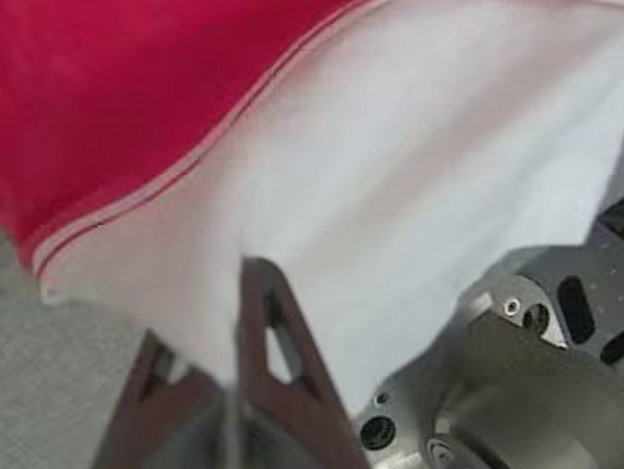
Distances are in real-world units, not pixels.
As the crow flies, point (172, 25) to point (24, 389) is 109 millimeters.
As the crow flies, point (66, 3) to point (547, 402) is 371 millimeters.
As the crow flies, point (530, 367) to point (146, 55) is 357 millimeters.
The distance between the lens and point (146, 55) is 176 millimeters.
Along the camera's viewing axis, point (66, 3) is 169 millimeters out.
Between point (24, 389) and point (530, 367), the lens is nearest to point (24, 389).
